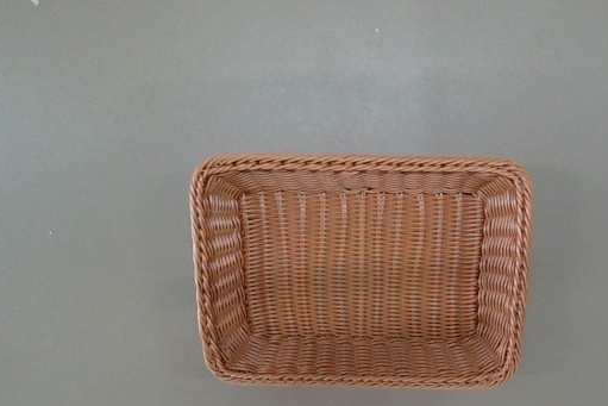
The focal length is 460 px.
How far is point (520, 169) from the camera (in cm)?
44.8
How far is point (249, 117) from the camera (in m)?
0.503
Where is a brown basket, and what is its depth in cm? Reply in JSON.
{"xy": [350, 269], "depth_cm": 53.4}
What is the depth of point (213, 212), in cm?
48.3
